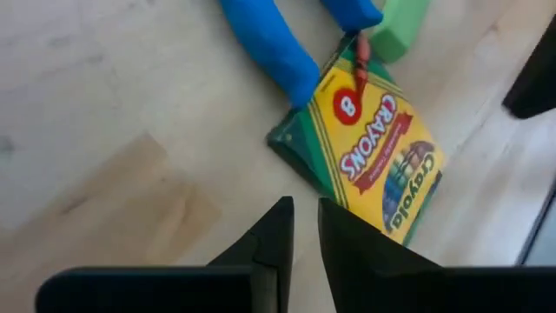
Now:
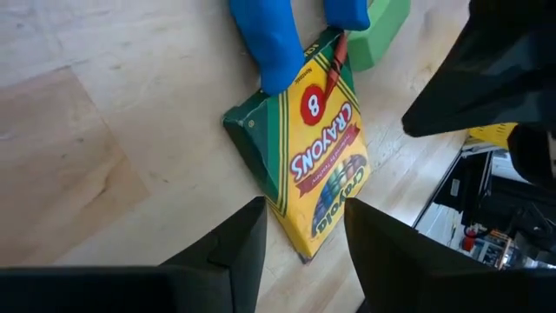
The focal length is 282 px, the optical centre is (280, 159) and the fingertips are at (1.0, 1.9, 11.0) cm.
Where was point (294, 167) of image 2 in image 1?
[345, 167]
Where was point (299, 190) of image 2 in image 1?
[357, 188]
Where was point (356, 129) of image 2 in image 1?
[408, 117]
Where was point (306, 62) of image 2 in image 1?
[327, 70]
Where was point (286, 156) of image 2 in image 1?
[332, 158]
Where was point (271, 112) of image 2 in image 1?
[305, 123]
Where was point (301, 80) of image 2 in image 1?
[326, 87]
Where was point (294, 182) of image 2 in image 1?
[349, 181]
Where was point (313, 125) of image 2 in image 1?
[353, 124]
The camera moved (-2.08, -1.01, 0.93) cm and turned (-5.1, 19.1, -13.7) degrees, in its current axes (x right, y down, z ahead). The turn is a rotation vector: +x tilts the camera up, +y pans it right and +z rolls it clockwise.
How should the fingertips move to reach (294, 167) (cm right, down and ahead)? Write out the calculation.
Same point in image 1: (345, 167)
Lens distortion: small
Corrected for the turn = (345, 167) rotated by (5.1, -19.1, 13.7) degrees = (250, 146)
Disparity in x = 250 - 294 = -44 px
Pixels from centre = 250 - 280 = -30 px
Depth = (focal length * move right - pixels from centre * move ahead) / disparity = (282 * (-2.08) - (-30) * 0.93) / (-44) = (-586.56 - (-27.9)) / (-44) = -558.66 / (-44) = 12.7 cm
Right of the camera = (x - centre x) * depth / focal length = (294 - 280) * 12.7 / 282 = 0.6 cm
Down from the camera = (y - centre y) * depth / focal length = (167 - 159) * 12.7 / 282 = 0.4 cm
Offset = (right, down, depth) - fingertips = (0.6, 0.4, 12.7) - (1.0, 1.9, 11.0) = (-0.4, -1.5, 1.7) cm
If I closed now, would that point be between the fingertips? no
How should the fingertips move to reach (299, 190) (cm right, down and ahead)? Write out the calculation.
Same point in image 1: (357, 188)
Lens distortion: small
Corrected for the turn = (357, 188) rotated by (5.1, -19.1, 13.7) degrees = (256, 168)
Disparity in x = 256 - 299 = -43 px
Pixels from centre = 256 - 280 = -24 px
Depth = (focal length * move right - pixels from centre * move ahead) / disparity = (282 * (-2.08) - (-24) * 0.93) / (-43) = (-586.56 - (-22.32)) / (-43) = -564.24 / (-43) = 13.1 cm
Right of the camera = (x - centre x) * depth / focal length = (299 - 280) * 13.1 / 282 = 0.9 cm
Down from the camera = (y - centre y) * depth / focal length = (190 - 159) * 13.1 / 282 = 1.4 cm
Offset = (right, down, depth) - fingertips = (0.9, 1.4, 13.1) - (1.0, 1.9, 11.0) = (-0.1, -0.5, 2.1) cm
If I closed now, would that point be between the fingertips? no
